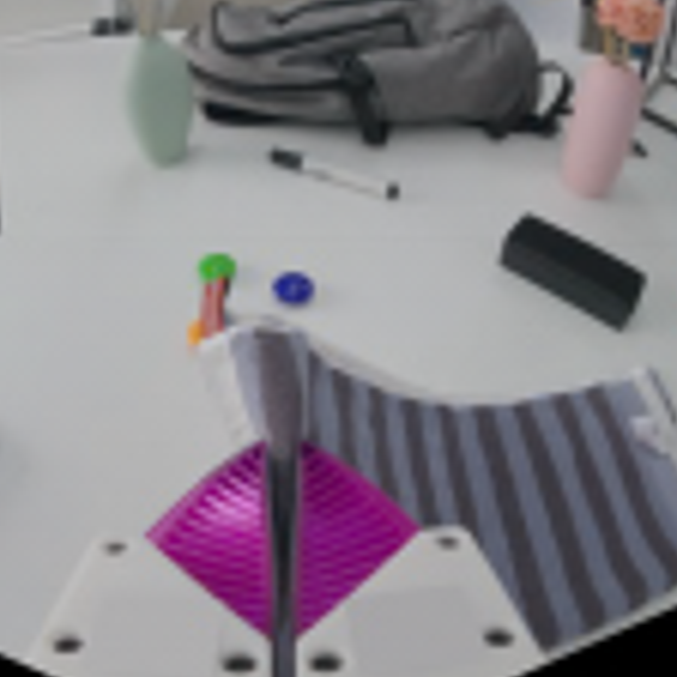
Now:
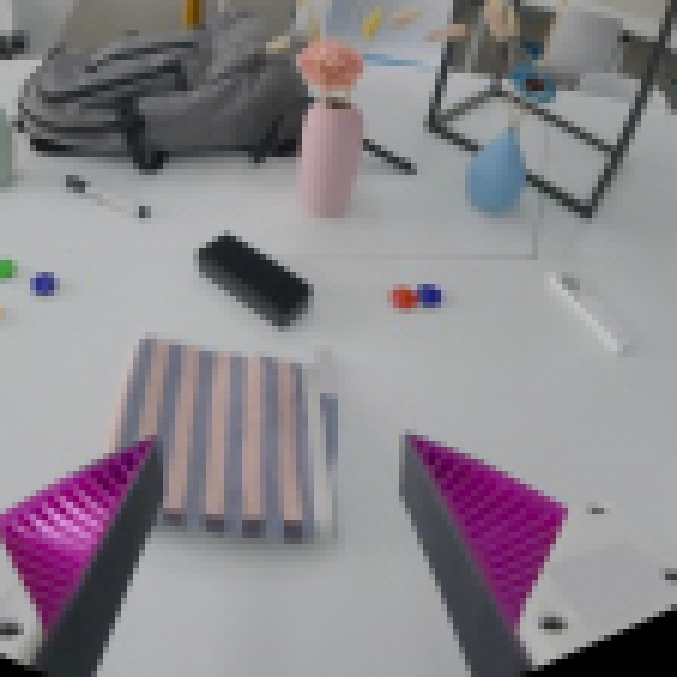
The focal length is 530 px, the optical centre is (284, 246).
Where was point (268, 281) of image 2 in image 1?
[601, 271]
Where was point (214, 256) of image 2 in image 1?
[526, 243]
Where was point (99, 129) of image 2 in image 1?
[311, 89]
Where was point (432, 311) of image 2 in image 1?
out of view
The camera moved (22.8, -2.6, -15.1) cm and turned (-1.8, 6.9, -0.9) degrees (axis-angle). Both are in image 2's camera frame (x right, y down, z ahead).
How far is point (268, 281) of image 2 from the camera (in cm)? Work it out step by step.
In image 1: (601, 271)
Lens distortion: too large to triangulate
Depth ≈ 55.8 cm
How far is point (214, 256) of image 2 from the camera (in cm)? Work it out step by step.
In image 1: (526, 243)
Lens distortion: too large to triangulate
Depth ≈ 58.1 cm
